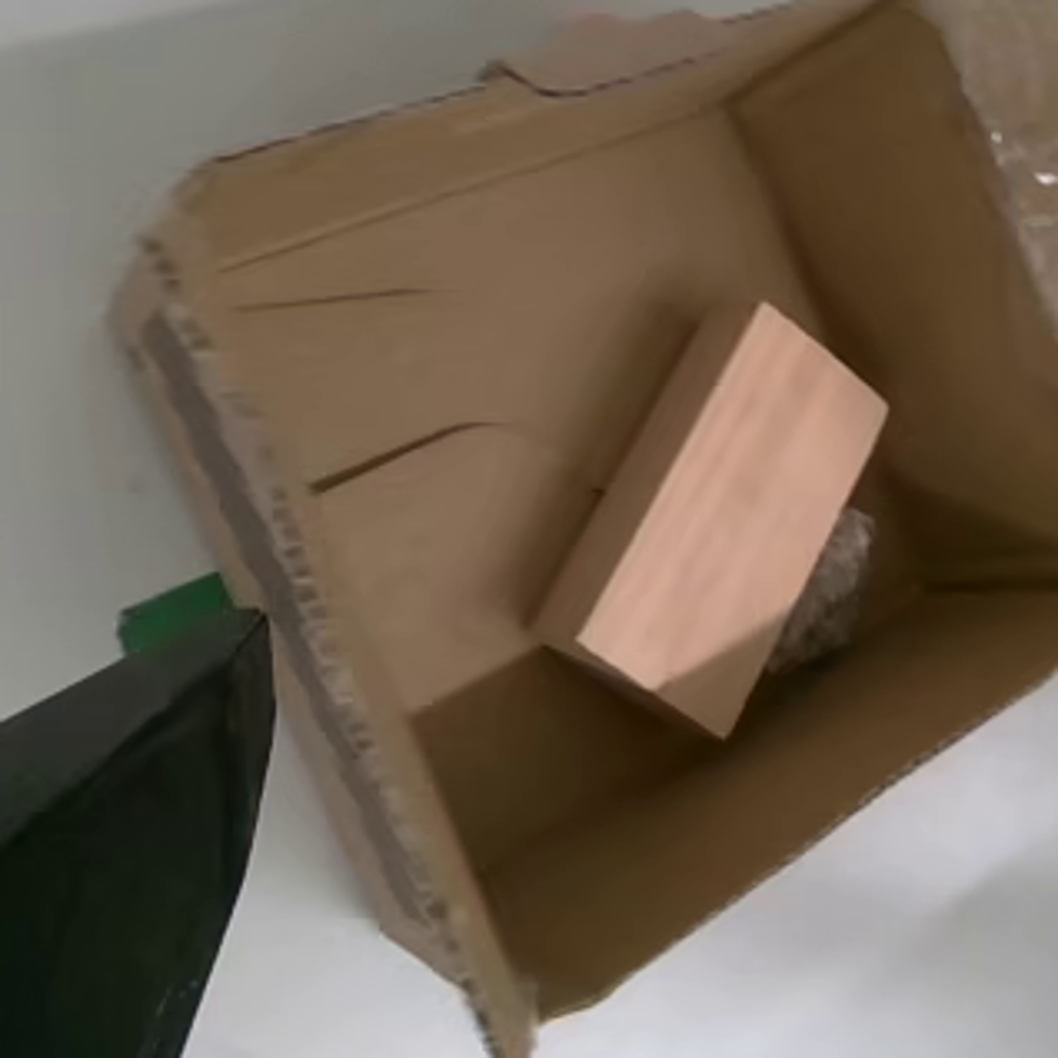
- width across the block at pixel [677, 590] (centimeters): 7
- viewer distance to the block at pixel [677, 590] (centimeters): 39
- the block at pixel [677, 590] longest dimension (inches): 5
